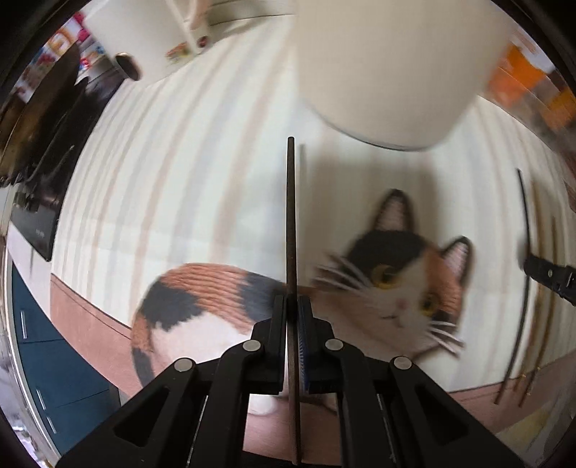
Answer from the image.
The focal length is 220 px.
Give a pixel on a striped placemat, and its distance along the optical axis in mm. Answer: (179, 179), 162 millimetres
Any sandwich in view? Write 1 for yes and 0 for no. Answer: 0
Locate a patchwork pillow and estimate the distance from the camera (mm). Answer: Not in view
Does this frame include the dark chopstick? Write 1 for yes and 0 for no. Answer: 1
